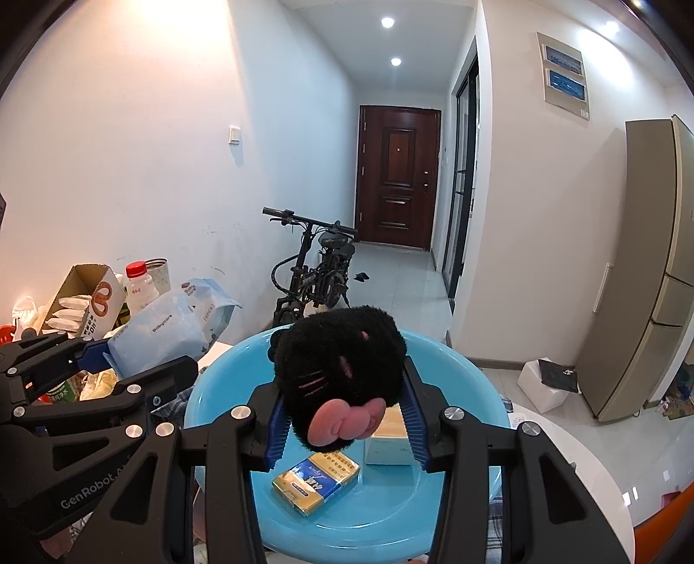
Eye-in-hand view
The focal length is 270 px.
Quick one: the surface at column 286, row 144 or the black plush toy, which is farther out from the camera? the surface at column 286, row 144
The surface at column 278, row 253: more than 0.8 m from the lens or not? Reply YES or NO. YES
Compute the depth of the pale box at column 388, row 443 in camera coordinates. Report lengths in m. 0.253 m
